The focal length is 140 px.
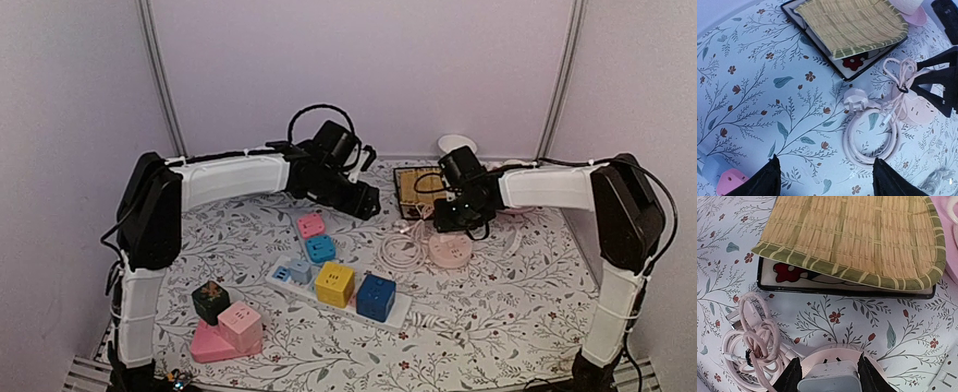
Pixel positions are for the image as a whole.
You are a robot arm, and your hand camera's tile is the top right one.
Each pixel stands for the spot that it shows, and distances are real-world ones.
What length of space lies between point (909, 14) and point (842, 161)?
0.41m

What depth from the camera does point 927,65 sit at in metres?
0.17

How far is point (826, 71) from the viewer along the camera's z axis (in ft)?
0.75

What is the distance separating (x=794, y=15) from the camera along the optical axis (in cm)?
22.8

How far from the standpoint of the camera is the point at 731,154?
0.17 metres

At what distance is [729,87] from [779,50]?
0.11 meters

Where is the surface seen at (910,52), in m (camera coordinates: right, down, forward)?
(0.198, -0.102, 0.276)

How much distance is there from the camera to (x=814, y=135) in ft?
0.66

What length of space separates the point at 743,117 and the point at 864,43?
0.23m

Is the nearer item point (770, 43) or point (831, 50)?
point (831, 50)

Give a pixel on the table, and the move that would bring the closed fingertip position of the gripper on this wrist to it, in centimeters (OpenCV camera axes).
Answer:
[758, 102], offset (-10.6, -4.2, 10.6)

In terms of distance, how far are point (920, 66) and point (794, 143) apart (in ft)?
0.75

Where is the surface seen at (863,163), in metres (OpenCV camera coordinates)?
(0.060, 0.107, 0.200)

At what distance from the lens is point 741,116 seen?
189 millimetres

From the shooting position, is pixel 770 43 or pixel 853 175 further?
pixel 770 43

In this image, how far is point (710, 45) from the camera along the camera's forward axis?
0.21 m

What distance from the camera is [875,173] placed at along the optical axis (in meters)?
0.09

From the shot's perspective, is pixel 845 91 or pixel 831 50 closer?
pixel 831 50
